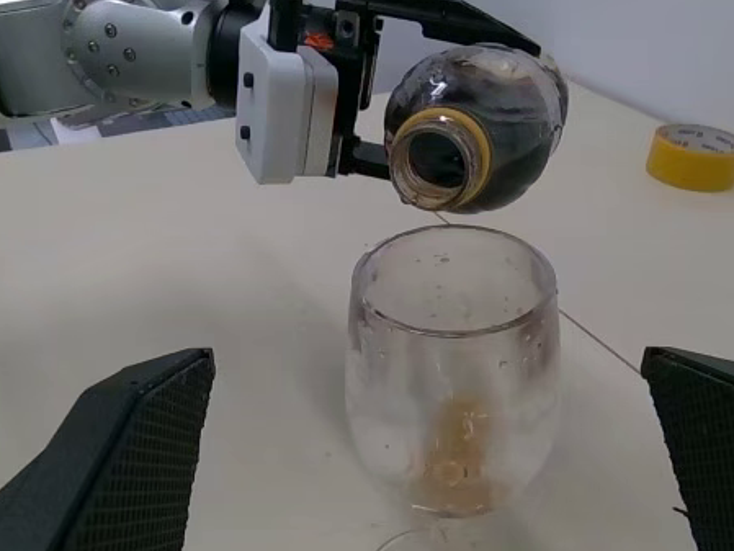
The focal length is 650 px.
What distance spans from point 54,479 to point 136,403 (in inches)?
0.53

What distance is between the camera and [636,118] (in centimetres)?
72.5

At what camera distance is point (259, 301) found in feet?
1.441

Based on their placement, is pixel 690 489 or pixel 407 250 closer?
pixel 690 489

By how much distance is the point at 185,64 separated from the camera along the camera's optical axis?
0.886ft

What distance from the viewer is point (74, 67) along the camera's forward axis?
27.6 centimetres

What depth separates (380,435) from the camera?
0.184 metres

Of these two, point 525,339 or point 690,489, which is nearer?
point 690,489

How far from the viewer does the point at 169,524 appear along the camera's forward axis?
0.079m

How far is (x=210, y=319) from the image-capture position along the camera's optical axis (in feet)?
1.387

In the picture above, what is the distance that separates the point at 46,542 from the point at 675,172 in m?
0.623

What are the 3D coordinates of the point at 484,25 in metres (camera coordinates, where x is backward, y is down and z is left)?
(-0.260, -0.100, -0.047)

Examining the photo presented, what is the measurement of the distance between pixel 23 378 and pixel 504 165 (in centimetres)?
31.1

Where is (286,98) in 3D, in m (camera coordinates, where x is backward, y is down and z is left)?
(-0.232, -0.063, 0.029)

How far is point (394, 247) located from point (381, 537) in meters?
0.163

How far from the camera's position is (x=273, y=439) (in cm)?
33.4
